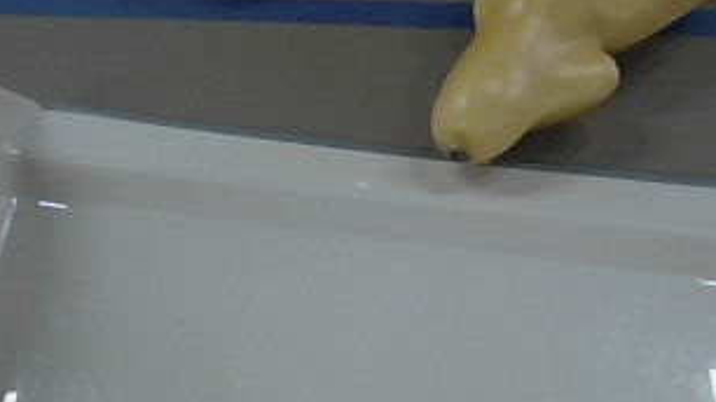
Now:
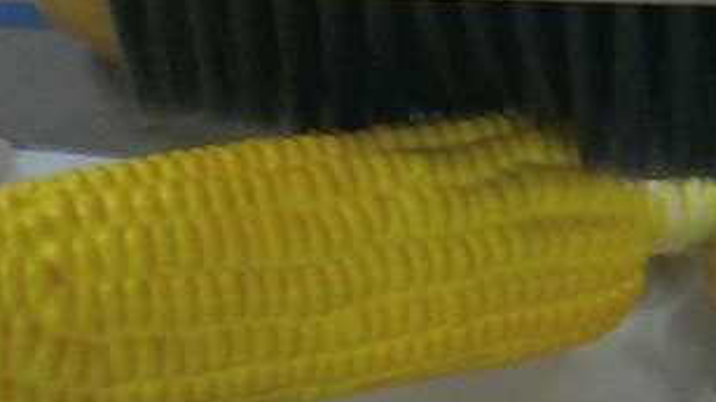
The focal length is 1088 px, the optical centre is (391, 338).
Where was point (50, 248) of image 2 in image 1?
moved
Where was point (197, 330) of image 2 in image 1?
moved
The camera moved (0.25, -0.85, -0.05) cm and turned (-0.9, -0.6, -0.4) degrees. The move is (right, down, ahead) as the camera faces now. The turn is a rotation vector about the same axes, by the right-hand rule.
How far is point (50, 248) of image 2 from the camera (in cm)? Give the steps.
In image 1: it moved, so can't triangulate
Depth ~ 15.9 cm
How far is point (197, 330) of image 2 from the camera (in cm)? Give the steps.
In image 1: it moved, so can't triangulate
Depth ~ 16.8 cm
